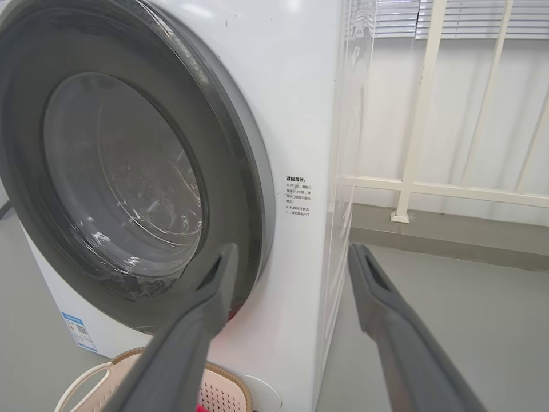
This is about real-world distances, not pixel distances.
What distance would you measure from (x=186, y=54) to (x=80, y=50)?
0.165 meters

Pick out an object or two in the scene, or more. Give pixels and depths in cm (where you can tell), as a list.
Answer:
- red fleck (230, 314)
- door (118, 177): 50.1 cm

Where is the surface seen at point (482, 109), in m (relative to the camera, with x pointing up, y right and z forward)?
(0.361, 0.776, 1.030)

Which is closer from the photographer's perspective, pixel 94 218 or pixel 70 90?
pixel 70 90

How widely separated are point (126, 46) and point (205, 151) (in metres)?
0.132

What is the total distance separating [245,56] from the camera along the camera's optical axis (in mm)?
300

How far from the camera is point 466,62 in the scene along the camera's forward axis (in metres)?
1.090

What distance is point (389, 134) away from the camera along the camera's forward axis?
4.098 feet

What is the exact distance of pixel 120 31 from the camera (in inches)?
11.65

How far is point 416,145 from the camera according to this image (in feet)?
3.601

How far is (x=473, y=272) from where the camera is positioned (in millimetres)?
998

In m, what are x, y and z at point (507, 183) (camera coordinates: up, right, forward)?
(0.099, 0.995, 1.150)

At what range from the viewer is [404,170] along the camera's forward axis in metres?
1.153

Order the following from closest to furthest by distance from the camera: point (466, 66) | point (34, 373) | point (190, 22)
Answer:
point (190, 22) < point (34, 373) < point (466, 66)

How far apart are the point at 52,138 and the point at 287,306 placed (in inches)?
18.14

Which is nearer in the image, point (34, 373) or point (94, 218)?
point (94, 218)

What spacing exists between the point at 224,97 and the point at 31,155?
38.7 cm

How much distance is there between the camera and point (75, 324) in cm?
64.9
